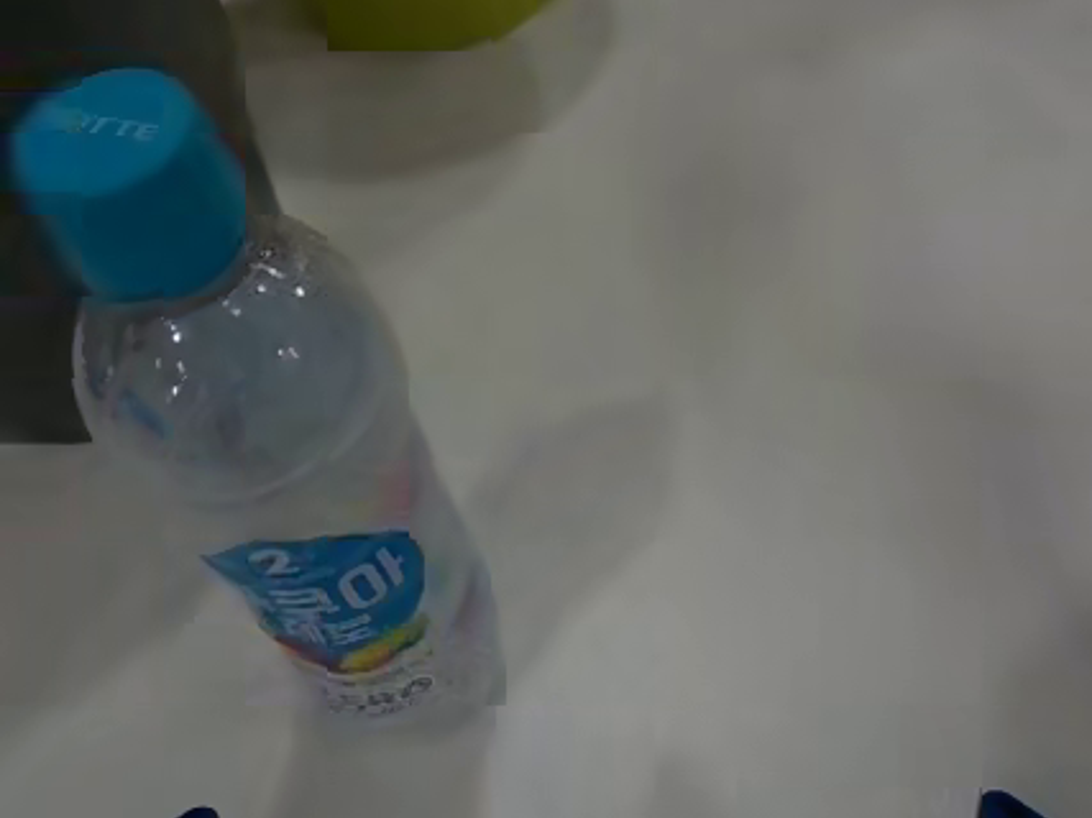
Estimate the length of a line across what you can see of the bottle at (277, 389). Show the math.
Physical span: about 5.4 cm
Edge pixels: (164, 487), (372, 309)
Span in pixels = sqrt((372 - 164)^2 + (487 - 309)^2) = 274 px
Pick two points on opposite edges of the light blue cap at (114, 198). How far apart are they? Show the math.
Physical span: about 3.1 cm
Edge pixels: (54, 239), (215, 131)
Span in pixels = sqrt((215 - 54)^2 + (239 - 131)^2) = 194 px
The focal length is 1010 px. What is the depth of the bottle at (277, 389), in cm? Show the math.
Depth = focal length * physical span / span in pixels = 1010 * 5.4 / 274 = 19.9 cm
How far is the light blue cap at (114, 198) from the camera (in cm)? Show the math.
Depth = focal length * physical span / span in pixels = 1010 * 3.1 / 194 = 16.1 cm
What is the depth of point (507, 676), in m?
0.339
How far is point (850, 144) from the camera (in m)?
0.457
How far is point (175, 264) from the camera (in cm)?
16.4
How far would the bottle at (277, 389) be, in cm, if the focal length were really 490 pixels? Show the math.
Depth = focal length * physical span / span in pixels = 490 * 5.4 / 274 = 9.7 cm
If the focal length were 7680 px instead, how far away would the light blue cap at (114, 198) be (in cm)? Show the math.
Depth = focal length * physical span / span in pixels = 7680 * 3.1 / 194 = 122.7 cm
